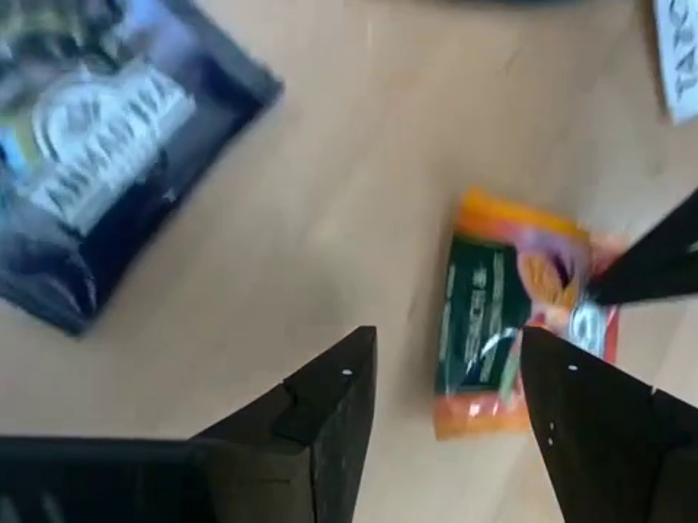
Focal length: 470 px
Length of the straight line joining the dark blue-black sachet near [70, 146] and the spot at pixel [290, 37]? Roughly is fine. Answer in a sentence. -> Between the dark blue-black sachet near [70, 146] and the spot at pixel [290, 37], the distance is 5 centimetres.
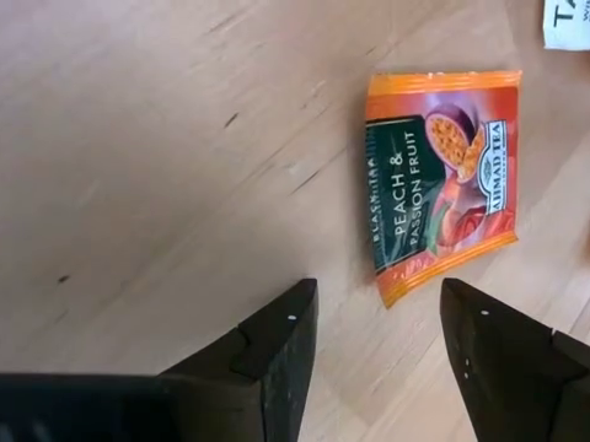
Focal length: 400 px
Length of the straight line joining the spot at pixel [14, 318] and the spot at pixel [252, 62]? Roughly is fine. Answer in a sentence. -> Between the spot at pixel [14, 318] and the spot at pixel [252, 62], the distance is 7 centimetres.
